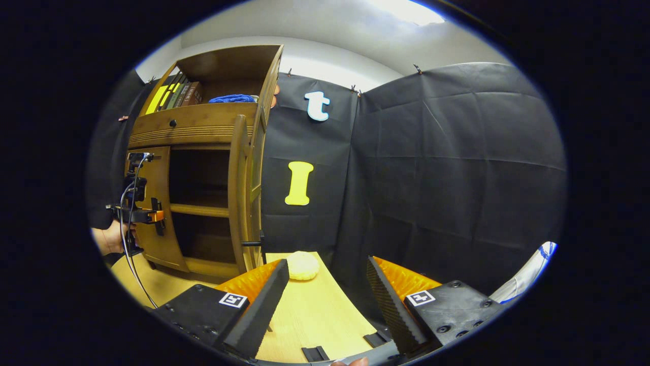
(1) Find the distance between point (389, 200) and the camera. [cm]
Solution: 83.4 cm.
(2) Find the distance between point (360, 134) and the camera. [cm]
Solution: 109.7 cm.
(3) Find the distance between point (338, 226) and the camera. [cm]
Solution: 123.6 cm.
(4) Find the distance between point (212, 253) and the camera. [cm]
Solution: 53.9 cm.
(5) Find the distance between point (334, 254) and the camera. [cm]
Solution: 124.6 cm.
